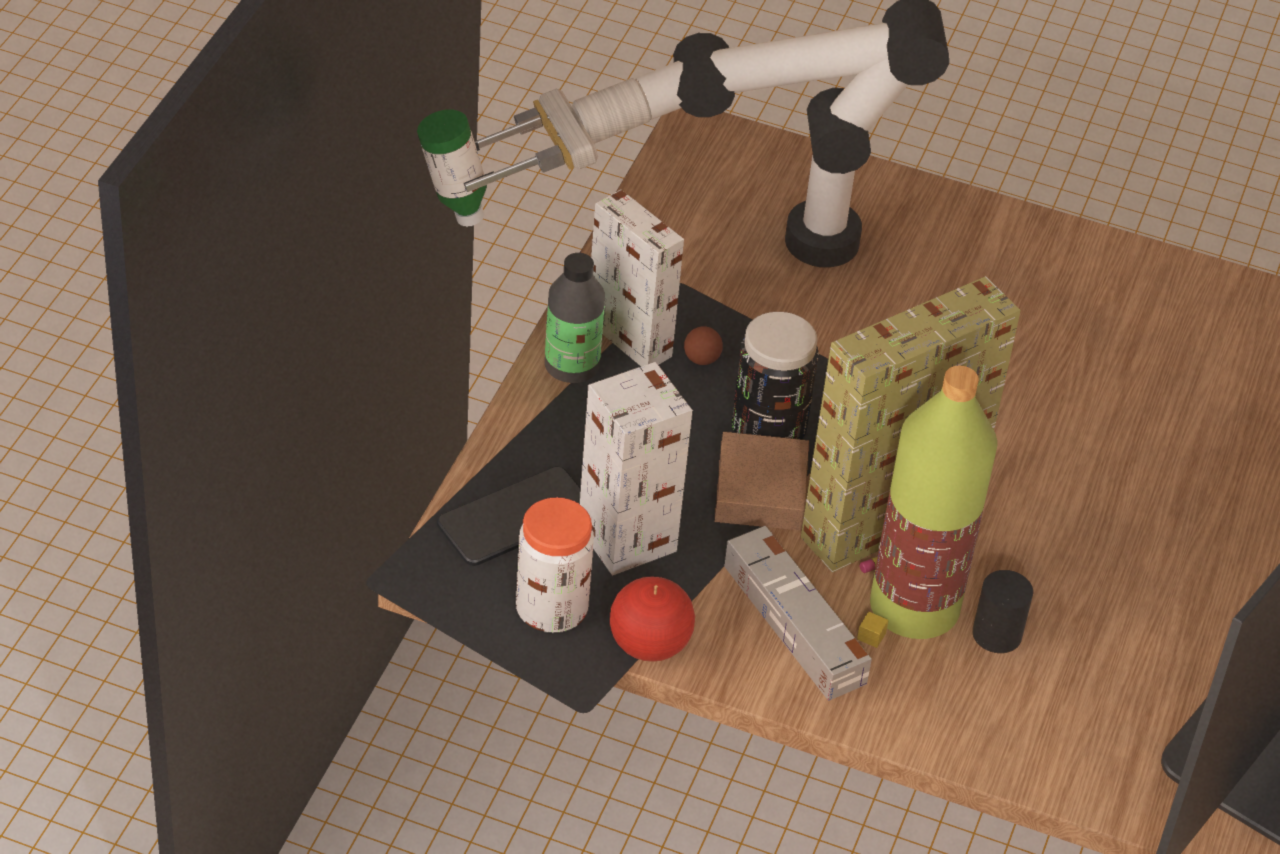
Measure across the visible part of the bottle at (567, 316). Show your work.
Physical size ≈ 5.6 cm
Edge pixels: (547, 315), (602, 319)
Size in pixels = sqrt((602 - 547)^2 + (319 - 315)^2) = 55 px
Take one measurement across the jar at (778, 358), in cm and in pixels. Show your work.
Physical size ≈ 12.5 cm
Edge pixels: (769, 435), (784, 312)
Size in pixels = sqrt((784 - 769)^2 + (435 - 312)^2) = 124 px
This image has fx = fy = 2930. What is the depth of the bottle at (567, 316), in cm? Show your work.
Distance = focal length * physical size / size in pixels = 2930 * 5.6 / 55 = 298.3 cm
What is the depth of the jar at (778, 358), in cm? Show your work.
Distance = focal length * physical size / size in pixels = 2930 * 12.5 / 124 = 295.4 cm
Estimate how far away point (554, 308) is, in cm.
294.4
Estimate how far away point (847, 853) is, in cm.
368.9
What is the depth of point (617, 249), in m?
2.959
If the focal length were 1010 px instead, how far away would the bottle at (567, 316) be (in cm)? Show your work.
Distance = focal length * physical size / size in pixels = 1010 * 5.6 / 55 = 102.8 cm
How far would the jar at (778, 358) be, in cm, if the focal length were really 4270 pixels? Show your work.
Distance = focal length * physical size / size in pixels = 4270 * 12.5 / 124 = 430.4 cm
